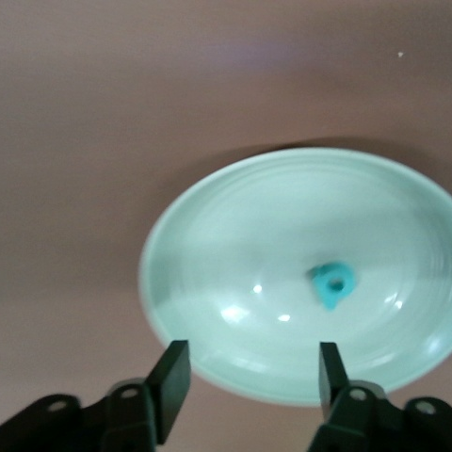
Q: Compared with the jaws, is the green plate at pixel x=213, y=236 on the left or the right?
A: left
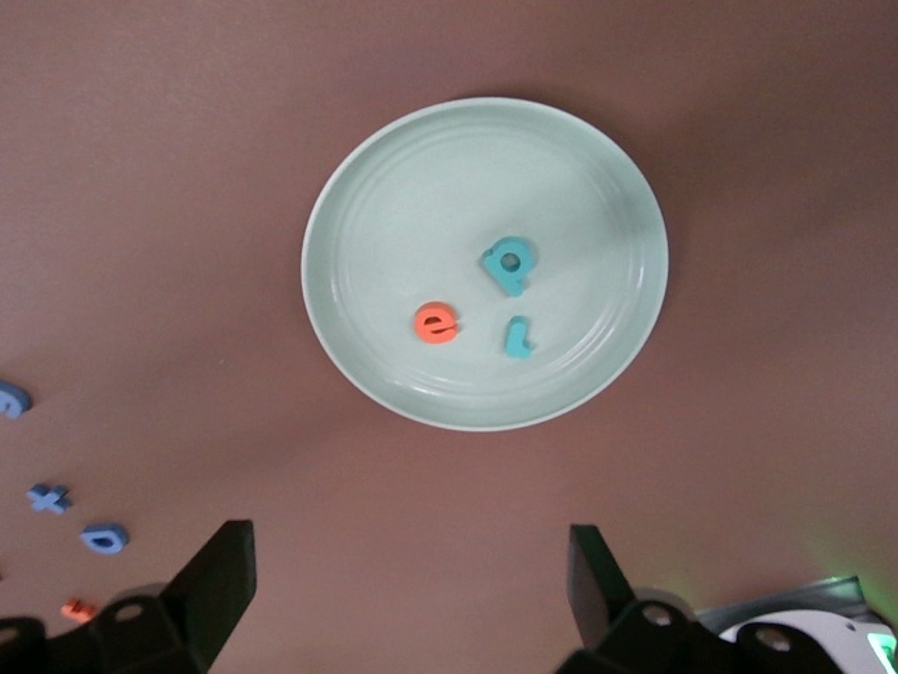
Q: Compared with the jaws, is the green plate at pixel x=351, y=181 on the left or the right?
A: left
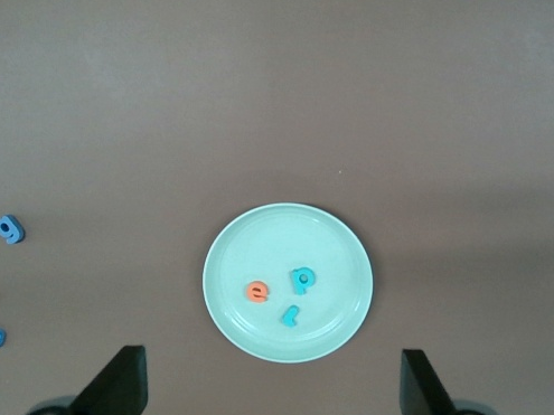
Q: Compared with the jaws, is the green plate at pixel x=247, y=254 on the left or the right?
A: left
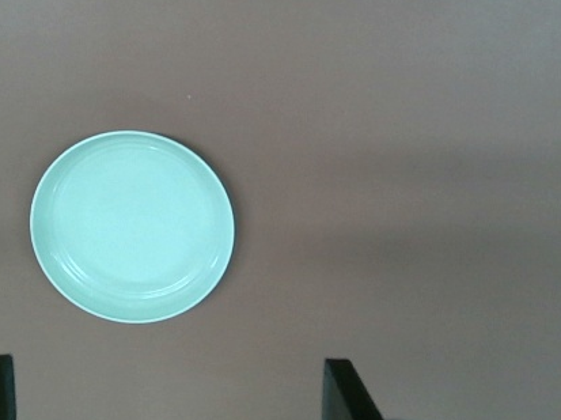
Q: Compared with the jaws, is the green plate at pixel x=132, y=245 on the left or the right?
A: left
